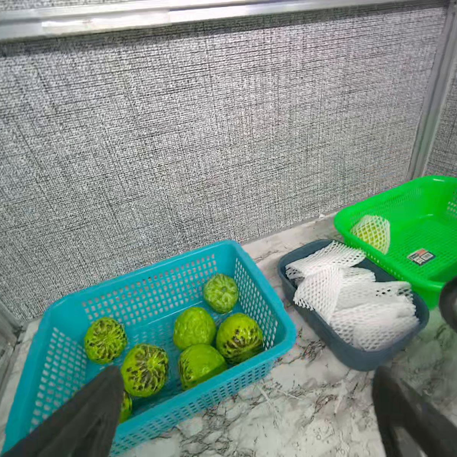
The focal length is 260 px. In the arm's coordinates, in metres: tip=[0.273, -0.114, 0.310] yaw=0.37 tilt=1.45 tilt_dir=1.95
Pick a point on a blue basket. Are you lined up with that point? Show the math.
Blue basket: pixel (282, 328)
Spot straight below the gripper: below the image
Error right in the image ≈ 0.036 m
Error up in the image ≈ 0.173 m
Image right, in the arm's axes = (cos(yaw), sin(yaw)) = (cos(0.37), sin(0.37)) = (0.932, 0.362)
Image up, in the arm's axes = (-sin(yaw), cos(yaw)) = (-0.362, 0.932)
Move = error right · image right + error up · image up = 0.036 · (0.932, 0.362) + 0.173 · (-0.362, 0.932) = (-0.029, 0.174) m
New position = tip + move = (0.273, -0.114) + (-0.029, 0.174) = (0.244, 0.060) m
Distance to move = √((-0.029)² + 0.174²) = 0.176 m
Lined up (within 0.02 m)? 0.176 ≥ 0.02, so no
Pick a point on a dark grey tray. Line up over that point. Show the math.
Dark grey tray: pixel (366, 359)
Spot straight below the gripper: below the image
Error right in the image ≈ 0.150 m
Error up in the image ≈ 0.154 m
Image right, in the arm's axes = (cos(yaw), sin(yaw)) = (cos(0.37), sin(0.37)) = (0.932, 0.362)
Image up, in the arm's axes = (-sin(yaw), cos(yaw)) = (-0.362, 0.932)
Move = error right · image right + error up · image up = 0.150 · (0.932, 0.362) + 0.154 · (-0.362, 0.932) = (0.084, 0.198) m
New position = tip + move = (0.273, -0.114) + (0.084, 0.198) = (0.357, 0.084) m
Distance to move = √(0.084² + 0.198²) = 0.215 m
Lined up already (within 0.02 m)? 0.215 ≥ 0.02, so no
